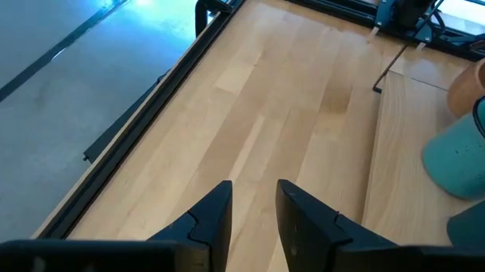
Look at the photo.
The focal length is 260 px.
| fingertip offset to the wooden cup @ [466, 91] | 12.3 in to the right; 0.3 in up; 10.3 in forward |
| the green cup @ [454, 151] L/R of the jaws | right |
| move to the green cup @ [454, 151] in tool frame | 10.2 in to the right; 2.2 in down; 7.7 in forward |
